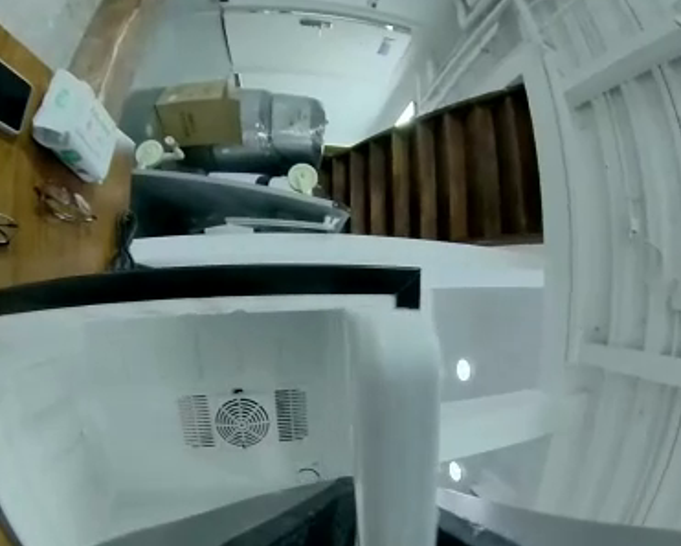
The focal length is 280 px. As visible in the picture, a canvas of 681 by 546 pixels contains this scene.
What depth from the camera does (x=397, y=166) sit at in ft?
8.856

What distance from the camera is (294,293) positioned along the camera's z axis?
0.631ft

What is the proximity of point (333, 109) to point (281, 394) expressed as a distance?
4534 millimetres

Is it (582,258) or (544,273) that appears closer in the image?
(582,258)

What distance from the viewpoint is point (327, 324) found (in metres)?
0.409

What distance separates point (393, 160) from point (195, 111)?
1.794m

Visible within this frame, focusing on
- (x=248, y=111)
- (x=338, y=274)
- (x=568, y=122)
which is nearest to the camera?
(x=338, y=274)

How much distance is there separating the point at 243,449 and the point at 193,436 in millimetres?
83

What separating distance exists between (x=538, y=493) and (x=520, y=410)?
0.808m

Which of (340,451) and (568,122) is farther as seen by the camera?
(568,122)

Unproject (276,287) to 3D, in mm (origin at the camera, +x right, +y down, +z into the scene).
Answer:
(-44, 9, 190)

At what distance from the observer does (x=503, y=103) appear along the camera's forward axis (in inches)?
79.59

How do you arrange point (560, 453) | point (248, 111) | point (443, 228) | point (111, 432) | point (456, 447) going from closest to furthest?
point (111, 432) < point (456, 447) < point (560, 453) < point (248, 111) < point (443, 228)

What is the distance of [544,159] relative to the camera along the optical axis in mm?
1618

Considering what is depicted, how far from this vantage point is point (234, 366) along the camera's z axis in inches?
14.85

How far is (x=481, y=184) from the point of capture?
2.182 meters

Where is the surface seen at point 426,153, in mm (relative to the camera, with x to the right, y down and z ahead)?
(772, -1128, 2523)

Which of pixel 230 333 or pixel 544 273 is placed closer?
pixel 230 333

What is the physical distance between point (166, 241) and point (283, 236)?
0.517 m

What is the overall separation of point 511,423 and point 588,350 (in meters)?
0.674

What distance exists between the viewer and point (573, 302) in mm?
1350

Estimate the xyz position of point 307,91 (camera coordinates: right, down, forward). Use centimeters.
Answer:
(-46.5, -254.5, 373.3)

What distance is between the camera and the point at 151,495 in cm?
33.7
